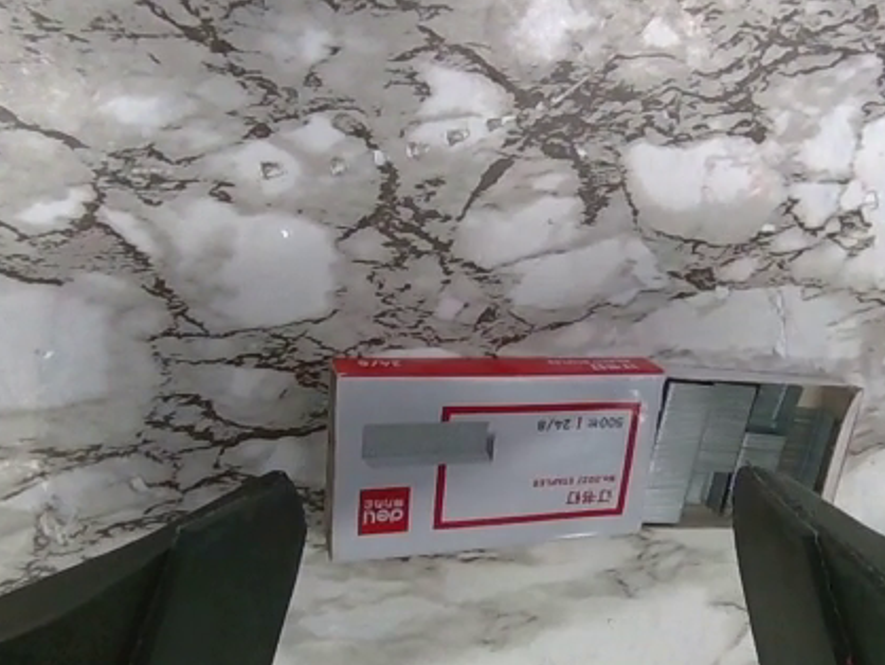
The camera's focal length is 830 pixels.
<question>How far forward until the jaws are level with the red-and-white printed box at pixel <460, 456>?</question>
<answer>0.013 m</answer>
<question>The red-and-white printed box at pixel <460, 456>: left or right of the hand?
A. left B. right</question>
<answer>A</answer>
